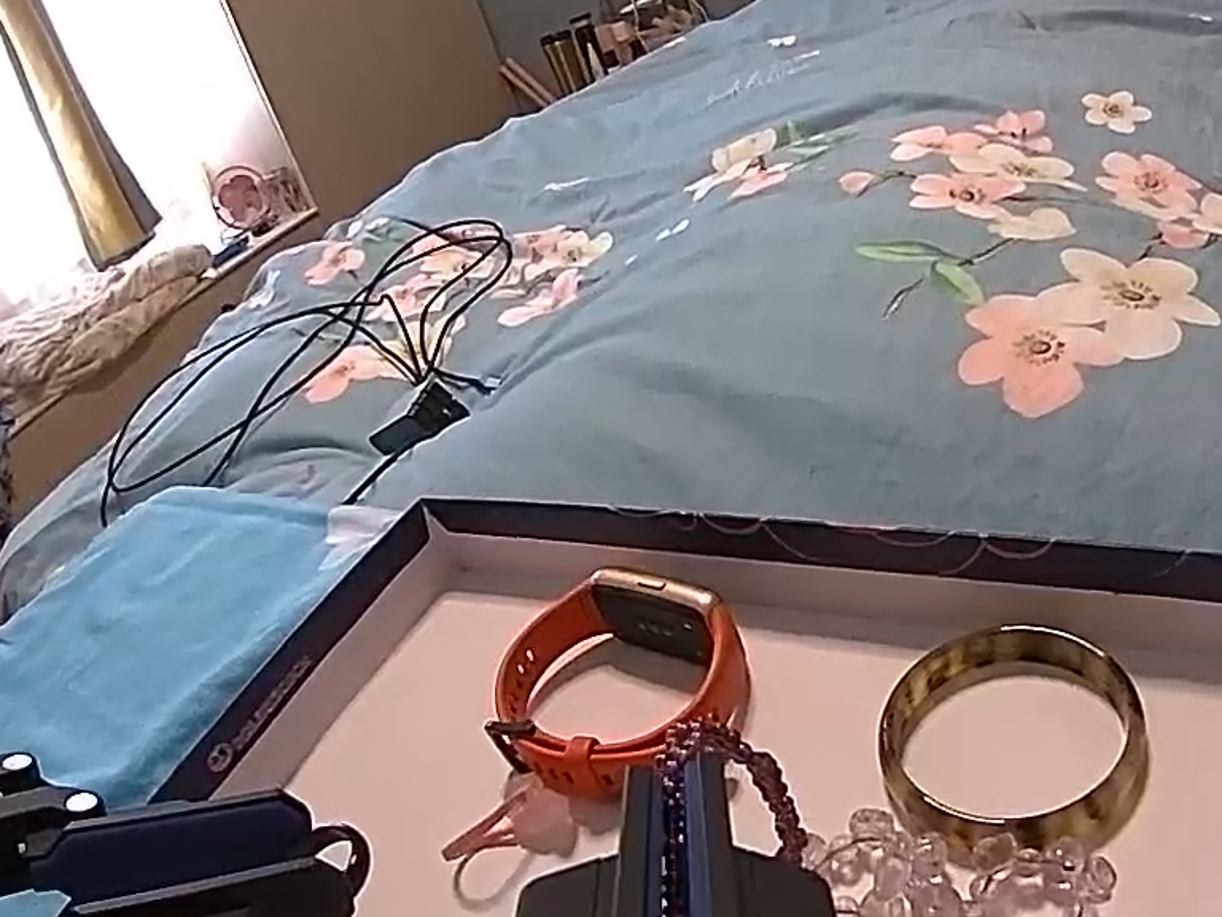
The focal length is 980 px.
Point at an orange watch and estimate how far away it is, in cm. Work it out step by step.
Location: (643, 608)
Edge pixels: (500, 747), (728, 610)
Span in pixels = √((728 - 500)² + (747 - 610)²) = 266 px
True span ≈ 6.7 cm
Distance = focal length × true span / span in pixels = 980 × 6.7 / 266 = 24.7 cm
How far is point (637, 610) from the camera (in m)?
0.27
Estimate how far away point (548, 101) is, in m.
2.70
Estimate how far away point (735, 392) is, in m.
0.49
